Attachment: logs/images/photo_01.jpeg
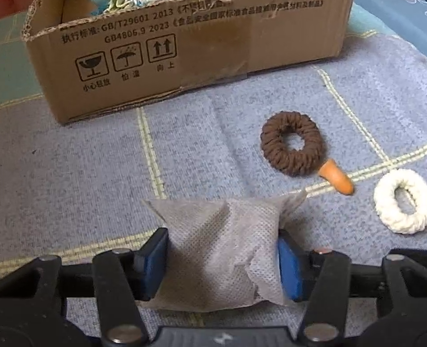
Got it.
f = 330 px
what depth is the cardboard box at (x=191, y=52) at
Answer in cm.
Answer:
about 22.2 cm
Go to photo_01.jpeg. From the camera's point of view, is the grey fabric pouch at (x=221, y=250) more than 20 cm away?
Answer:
nope
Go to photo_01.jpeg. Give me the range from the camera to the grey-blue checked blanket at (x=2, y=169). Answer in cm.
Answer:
about 20.4 cm
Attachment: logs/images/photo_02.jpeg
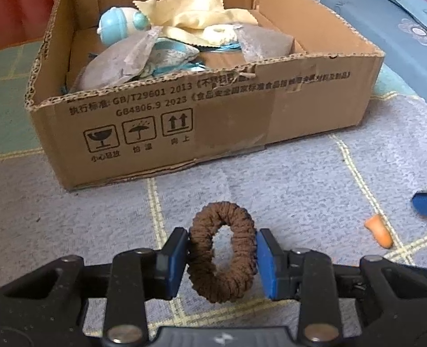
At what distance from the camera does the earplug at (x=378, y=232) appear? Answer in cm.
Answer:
about 20.3 cm
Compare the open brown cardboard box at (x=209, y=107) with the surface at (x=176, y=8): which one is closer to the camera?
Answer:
the open brown cardboard box at (x=209, y=107)
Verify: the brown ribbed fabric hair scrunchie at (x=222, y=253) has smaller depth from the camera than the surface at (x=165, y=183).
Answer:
yep
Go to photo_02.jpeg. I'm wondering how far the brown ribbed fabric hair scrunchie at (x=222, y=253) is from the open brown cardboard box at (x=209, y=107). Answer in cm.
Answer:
about 8.9 cm
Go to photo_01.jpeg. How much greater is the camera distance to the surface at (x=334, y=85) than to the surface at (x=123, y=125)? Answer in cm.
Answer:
about 3.6 cm
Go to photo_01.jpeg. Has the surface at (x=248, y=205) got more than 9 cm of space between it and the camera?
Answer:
yep
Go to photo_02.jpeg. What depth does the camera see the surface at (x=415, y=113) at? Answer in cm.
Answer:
about 29.0 cm
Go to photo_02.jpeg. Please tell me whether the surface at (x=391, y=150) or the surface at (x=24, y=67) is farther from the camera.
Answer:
the surface at (x=24, y=67)
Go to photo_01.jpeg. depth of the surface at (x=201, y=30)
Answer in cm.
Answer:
about 21.1 cm
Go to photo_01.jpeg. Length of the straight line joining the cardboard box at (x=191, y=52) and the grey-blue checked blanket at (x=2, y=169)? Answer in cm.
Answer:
about 15.9 cm
